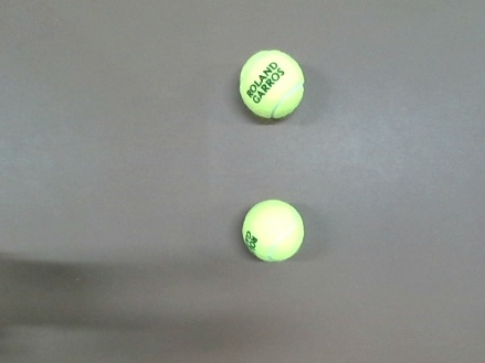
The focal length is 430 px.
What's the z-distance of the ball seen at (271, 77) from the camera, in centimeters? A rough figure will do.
Roughly 42 centimeters from the viewpoint.

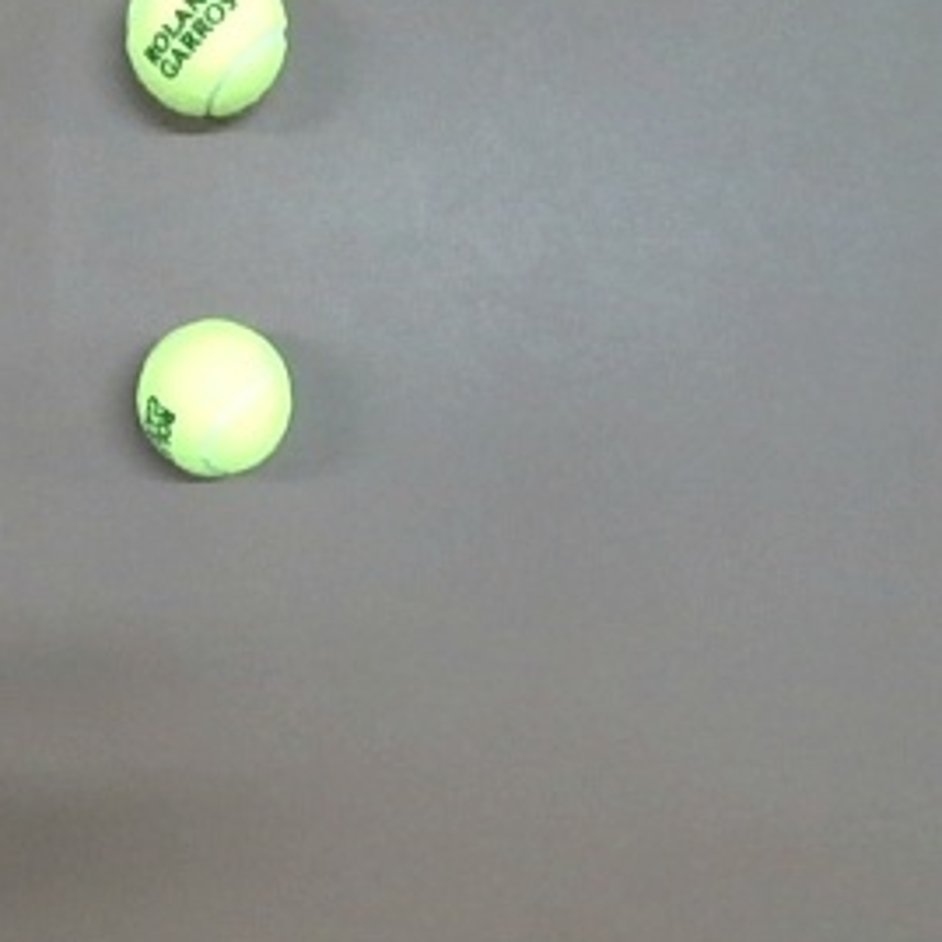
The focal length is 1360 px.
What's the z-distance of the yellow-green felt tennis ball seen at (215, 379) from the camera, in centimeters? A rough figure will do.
Roughly 57 centimeters from the viewpoint.

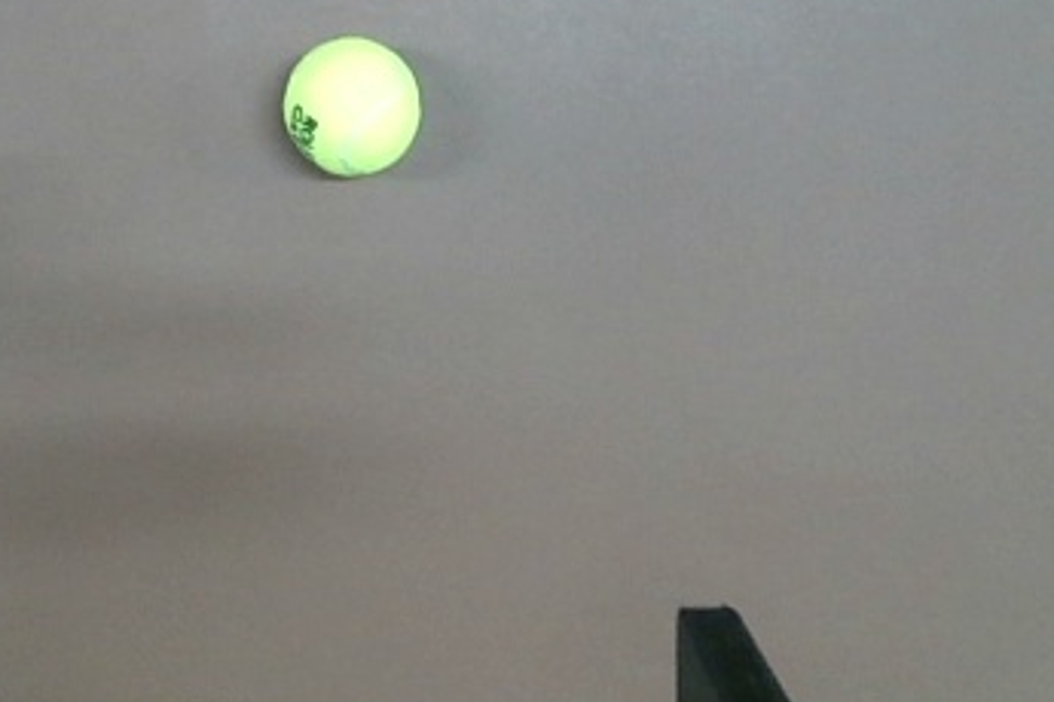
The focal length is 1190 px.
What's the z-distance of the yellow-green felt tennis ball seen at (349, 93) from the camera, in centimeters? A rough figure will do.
Roughly 56 centimeters from the viewpoint.

